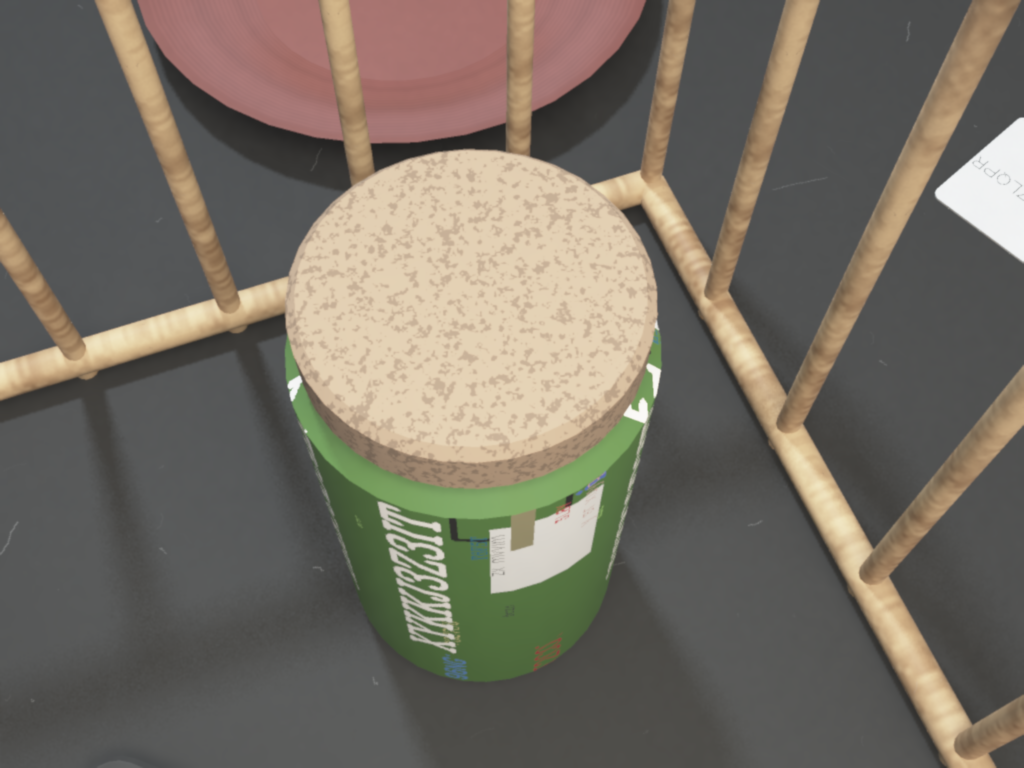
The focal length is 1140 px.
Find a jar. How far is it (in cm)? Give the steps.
Location: (475, 400)
Edges: (296, 415), (650, 415)
Apparent size = 650 - 296 = 354 px
Real size ~ 6.7 cm
Distance from the camera = focal length * real size / apparent size = 1140 * 6.7 / 354 = 21.6 cm
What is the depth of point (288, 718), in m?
0.31
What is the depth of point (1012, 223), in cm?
39.3
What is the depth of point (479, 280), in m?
0.21
